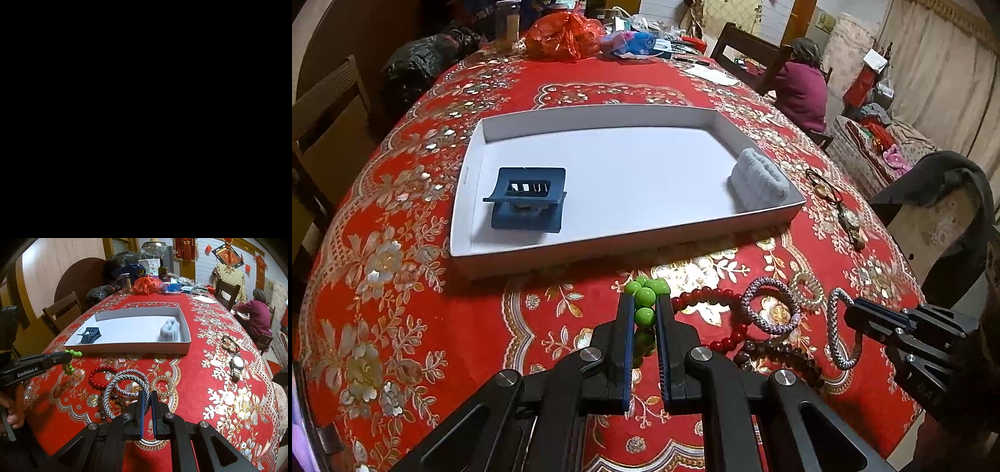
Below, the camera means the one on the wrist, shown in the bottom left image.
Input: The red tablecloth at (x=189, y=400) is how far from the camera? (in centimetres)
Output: Looks like 16.2 cm.
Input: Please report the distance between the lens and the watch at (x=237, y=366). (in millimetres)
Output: Depth: 176 mm.
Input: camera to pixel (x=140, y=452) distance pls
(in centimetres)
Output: 11.7 cm.
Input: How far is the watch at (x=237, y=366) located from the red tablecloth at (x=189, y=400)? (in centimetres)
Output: Approximately 13.8 cm.
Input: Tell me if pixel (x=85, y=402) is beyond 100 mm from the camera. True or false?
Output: true
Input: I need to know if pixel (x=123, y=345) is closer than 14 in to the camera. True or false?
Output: true
